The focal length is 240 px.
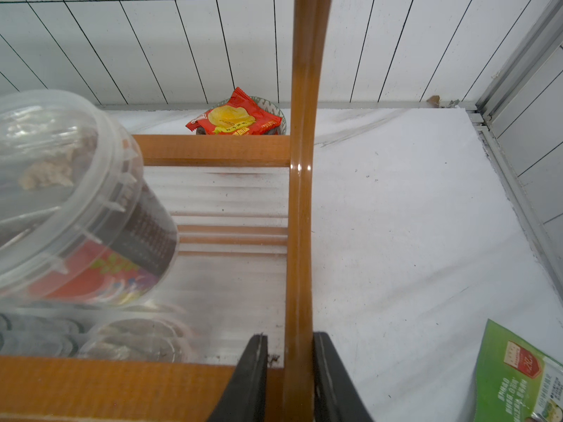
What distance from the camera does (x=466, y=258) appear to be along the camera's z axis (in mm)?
275

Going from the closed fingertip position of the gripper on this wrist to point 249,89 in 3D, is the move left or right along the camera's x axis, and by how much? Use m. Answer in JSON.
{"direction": "left", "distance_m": 0.061}

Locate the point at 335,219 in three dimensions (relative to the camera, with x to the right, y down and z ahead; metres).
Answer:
(0.071, 0.011, 0.307)

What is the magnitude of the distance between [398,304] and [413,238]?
3.25 inches

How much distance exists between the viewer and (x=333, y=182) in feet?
1.10

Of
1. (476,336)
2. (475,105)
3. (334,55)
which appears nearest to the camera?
(476,336)

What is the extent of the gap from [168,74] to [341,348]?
47.0 centimetres

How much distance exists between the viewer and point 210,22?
0.35 metres

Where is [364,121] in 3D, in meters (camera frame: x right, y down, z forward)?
(0.140, -0.141, 0.394)

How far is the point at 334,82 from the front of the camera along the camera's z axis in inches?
16.05

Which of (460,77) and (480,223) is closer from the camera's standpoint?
(480,223)

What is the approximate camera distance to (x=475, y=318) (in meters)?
0.24

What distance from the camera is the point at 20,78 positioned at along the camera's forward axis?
1.447ft

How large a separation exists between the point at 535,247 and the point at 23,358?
46.2 centimetres

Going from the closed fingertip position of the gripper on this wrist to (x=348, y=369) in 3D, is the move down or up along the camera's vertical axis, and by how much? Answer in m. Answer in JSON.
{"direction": "down", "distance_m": 0.093}

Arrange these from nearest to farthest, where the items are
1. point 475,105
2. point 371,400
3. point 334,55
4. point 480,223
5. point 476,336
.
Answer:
point 371,400
point 476,336
point 480,223
point 334,55
point 475,105

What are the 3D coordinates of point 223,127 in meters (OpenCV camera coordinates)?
(-0.072, -0.096, 0.297)

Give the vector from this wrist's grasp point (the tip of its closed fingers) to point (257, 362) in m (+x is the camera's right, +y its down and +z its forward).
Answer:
(-0.012, -0.006, -0.019)

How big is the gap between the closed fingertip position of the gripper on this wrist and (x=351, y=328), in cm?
17.6

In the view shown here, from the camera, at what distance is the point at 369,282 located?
0.873ft

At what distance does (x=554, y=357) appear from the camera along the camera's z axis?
222 mm

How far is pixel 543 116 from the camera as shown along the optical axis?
1.122 feet

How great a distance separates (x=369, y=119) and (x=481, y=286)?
275 mm

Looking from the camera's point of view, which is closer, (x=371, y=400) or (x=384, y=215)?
(x=371, y=400)

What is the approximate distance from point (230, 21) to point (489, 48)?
39.3 centimetres

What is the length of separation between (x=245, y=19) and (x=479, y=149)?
401 mm

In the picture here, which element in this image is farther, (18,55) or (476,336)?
(18,55)
